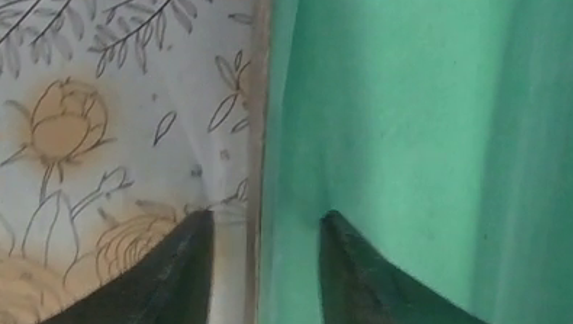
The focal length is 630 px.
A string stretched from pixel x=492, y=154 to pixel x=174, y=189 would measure 7.5 cm.
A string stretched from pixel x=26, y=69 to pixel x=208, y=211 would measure 5.1 cm.
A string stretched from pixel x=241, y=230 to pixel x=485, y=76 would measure 6.7 cm.
